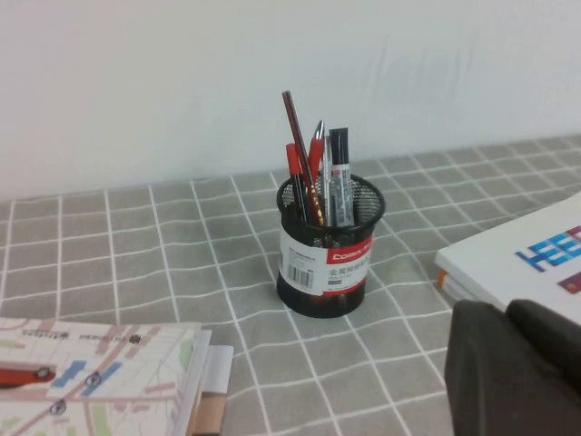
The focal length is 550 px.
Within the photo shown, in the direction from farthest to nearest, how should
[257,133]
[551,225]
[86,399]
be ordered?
[257,133], [551,225], [86,399]

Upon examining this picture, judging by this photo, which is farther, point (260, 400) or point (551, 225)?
point (551, 225)

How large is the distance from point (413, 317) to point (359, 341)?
0.06 metres

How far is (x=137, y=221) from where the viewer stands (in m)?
0.62

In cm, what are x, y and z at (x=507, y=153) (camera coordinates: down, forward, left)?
(-10.0, 77.4, -31.2)

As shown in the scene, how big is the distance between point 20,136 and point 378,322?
419mm

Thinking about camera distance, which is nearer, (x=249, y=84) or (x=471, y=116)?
(x=249, y=84)

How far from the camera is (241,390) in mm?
433

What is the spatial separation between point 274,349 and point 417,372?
0.12 meters

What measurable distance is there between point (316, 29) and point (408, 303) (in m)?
0.31

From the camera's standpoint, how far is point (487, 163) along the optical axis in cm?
74.7

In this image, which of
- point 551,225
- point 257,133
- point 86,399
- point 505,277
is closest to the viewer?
point 86,399

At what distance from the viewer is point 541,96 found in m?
0.74

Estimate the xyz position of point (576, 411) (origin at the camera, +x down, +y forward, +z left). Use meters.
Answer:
(0.021, 0.061, -0.032)

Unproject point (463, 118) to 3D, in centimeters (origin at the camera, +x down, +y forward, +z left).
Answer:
(-14.1, 72.7, -23.5)

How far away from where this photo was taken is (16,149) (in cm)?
59.9

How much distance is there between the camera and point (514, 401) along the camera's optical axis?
0.213ft

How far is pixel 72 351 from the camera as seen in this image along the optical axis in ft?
1.37

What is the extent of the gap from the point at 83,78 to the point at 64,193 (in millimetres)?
149

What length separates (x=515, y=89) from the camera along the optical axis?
0.72 meters

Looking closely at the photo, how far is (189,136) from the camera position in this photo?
25.26 inches

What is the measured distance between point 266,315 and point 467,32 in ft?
1.35

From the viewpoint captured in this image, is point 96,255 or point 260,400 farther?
point 96,255
